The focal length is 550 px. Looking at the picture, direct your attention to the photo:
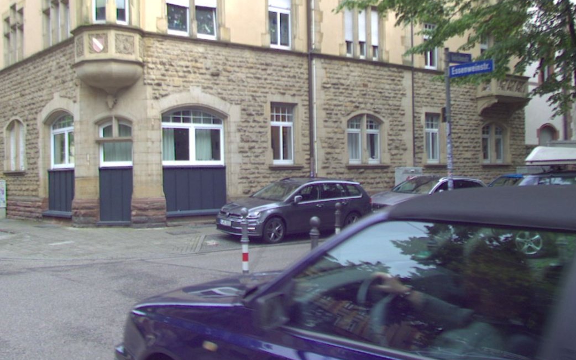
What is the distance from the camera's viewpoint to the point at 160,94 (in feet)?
50.5

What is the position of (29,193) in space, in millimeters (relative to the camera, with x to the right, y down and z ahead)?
(-8745, 445, 18080)

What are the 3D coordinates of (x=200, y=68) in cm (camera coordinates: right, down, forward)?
(-258, -323, 1618)

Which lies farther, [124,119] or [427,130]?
[427,130]

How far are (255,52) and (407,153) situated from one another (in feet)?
24.5

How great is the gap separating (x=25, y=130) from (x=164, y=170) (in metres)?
6.15

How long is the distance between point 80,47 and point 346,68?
9195 millimetres

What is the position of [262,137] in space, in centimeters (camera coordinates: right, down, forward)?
(-81, -131, 1757)

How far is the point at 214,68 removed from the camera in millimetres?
16445

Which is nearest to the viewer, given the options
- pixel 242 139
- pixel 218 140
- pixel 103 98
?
pixel 103 98

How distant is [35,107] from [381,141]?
39.9ft

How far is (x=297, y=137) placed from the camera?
1844 cm

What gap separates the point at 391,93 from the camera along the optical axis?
2096 cm

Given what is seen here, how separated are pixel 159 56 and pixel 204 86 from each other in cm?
163

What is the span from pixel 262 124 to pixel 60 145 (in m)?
6.72

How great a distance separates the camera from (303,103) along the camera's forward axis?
60.9 feet

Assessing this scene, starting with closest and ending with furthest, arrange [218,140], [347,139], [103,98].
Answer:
1. [103,98]
2. [218,140]
3. [347,139]

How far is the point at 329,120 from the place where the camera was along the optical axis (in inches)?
749

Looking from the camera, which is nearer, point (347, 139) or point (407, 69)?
point (347, 139)

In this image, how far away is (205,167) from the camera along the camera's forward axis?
1639 cm

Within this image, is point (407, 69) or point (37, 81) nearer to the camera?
point (37, 81)

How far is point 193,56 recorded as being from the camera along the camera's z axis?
52.6ft

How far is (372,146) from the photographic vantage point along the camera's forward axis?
2243 centimetres
